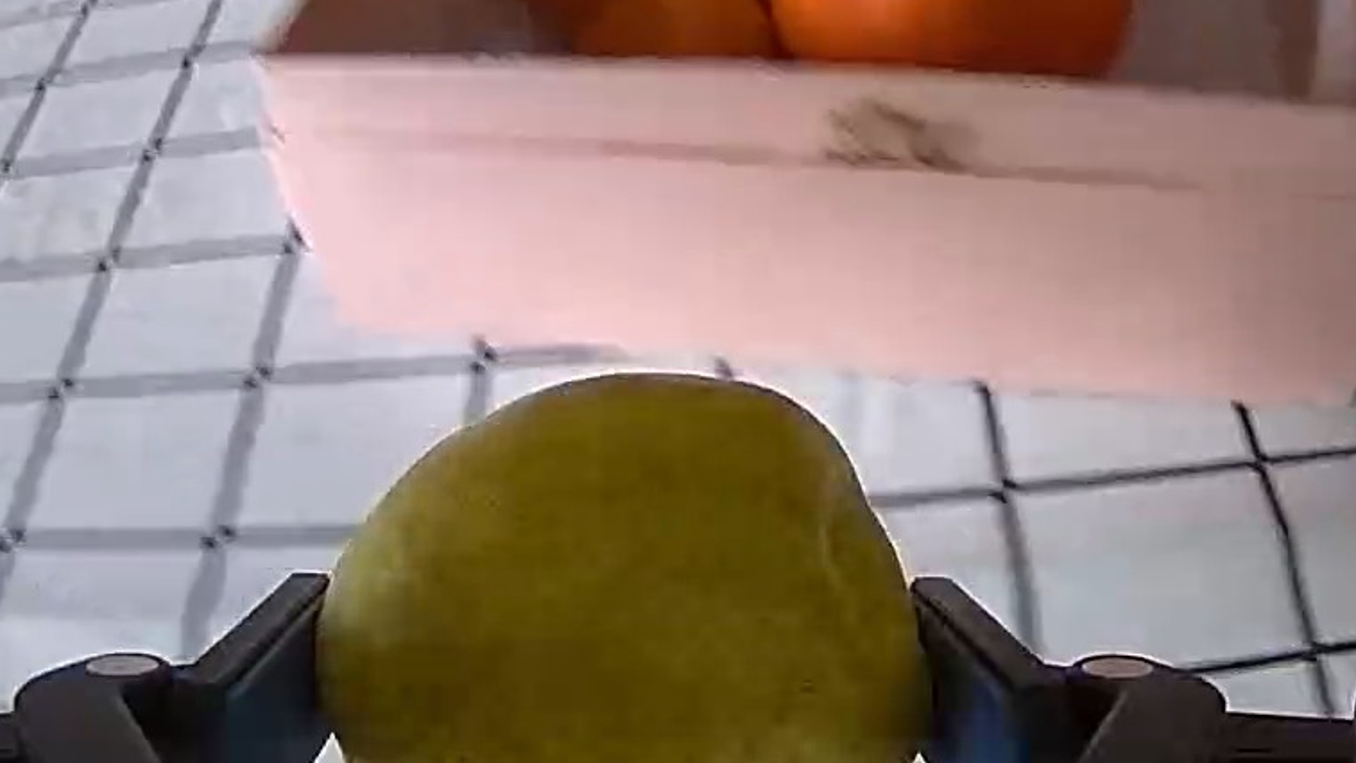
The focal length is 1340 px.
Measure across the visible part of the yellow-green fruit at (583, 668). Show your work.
Physical size ≈ 5.2 cm
Edges: (344, 760), (895, 550)
Apparent size = √((895 - 344)² + (760 - 550)²) = 590 px
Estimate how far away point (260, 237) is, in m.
0.291
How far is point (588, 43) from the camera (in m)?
0.269
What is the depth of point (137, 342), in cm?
27.3
